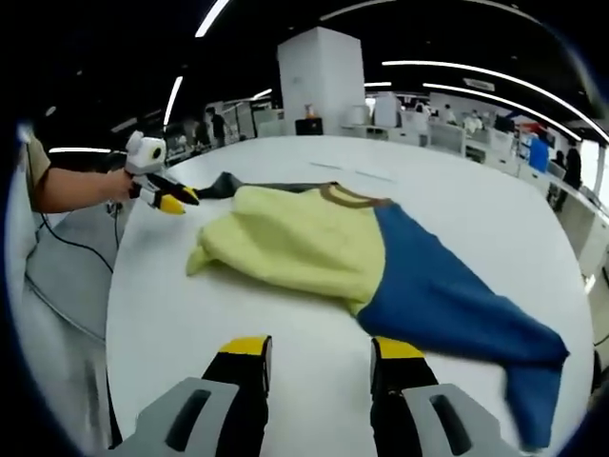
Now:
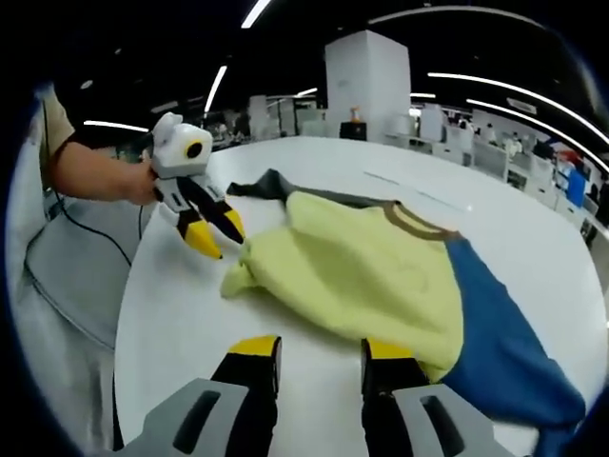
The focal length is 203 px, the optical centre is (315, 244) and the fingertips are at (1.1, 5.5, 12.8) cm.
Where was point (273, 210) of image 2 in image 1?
[226, 206]
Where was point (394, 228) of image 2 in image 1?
[327, 202]
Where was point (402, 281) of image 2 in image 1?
[328, 240]
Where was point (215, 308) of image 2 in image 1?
[183, 284]
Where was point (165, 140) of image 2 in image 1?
[136, 149]
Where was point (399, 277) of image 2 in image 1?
[325, 238]
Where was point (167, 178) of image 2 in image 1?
[141, 174]
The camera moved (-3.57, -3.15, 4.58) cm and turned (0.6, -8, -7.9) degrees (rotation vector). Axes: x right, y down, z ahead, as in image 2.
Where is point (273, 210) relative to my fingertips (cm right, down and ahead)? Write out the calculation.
Same point in image 1: (226, 206)
Lens distortion: small
With the camera's turn undone = (226, 206) rotated by (-0.6, 8, 7.9) degrees = (264, 201)
Shift in x = 264 - 273 = -9 px, too small to triangulate
Estimated depth ≈ 33.0 cm
Right of the camera = (x - centre x) × depth / focal length = (273 - 315) × 33.0 / 203 = -6.8 cm
Down from the camera = (y - centre y) × depth / focal length = (210 - 244) × 33.0 / 203 = -5.5 cm
Offset = (right, down, depth) - fingertips = (-6.8, -5.5, 33.0) - (1.1, 5.5, 12.8) = (-7.9, -11.0, 20.2) cm
Between the fingers? no
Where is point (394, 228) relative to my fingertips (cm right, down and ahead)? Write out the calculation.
Same point in image 1: (327, 202)
Lens distortion: too large to triangulate
Estimated depth ≈ 25.3 cm
Right of the camera ≈ 10.5 cm
Down from the camera ≈ -2.1 cm
Offset = (right, down, depth) - fingertips = (10.5, -2.1, 25.3) - (1.1, 5.5, 12.8) = (9.4, -7.6, 12.5) cm
Between the fingers? no
